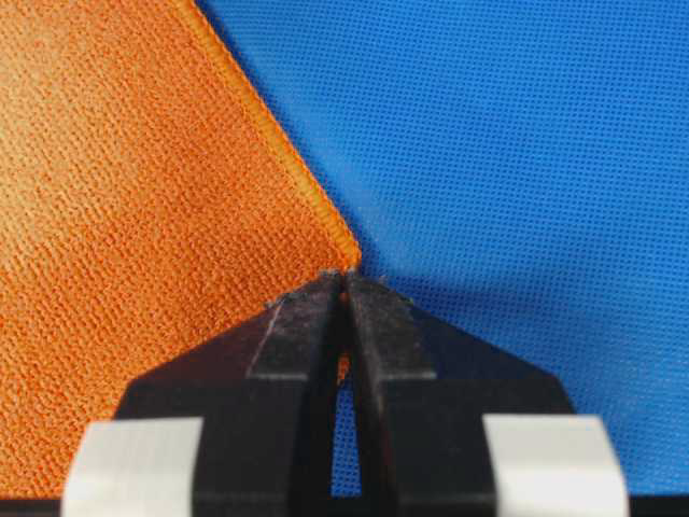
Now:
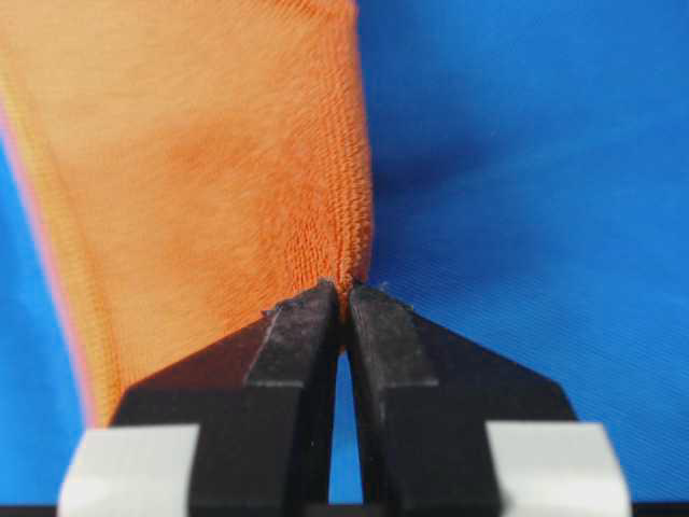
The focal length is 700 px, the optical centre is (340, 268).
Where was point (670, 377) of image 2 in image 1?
out of view
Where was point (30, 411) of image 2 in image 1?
out of view
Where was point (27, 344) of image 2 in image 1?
out of view
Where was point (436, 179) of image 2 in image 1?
out of view
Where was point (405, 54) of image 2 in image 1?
out of view
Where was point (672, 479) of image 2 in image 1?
out of view
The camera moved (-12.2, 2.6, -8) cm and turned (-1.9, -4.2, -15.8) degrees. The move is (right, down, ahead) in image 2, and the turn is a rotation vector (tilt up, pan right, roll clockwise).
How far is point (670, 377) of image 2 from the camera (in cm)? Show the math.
In image 1: out of view, so can't triangulate
Depth by eye ≈ 24.2 cm
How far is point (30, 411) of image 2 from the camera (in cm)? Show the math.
In image 1: out of view, so can't triangulate
Depth by eye ≈ 26.0 cm
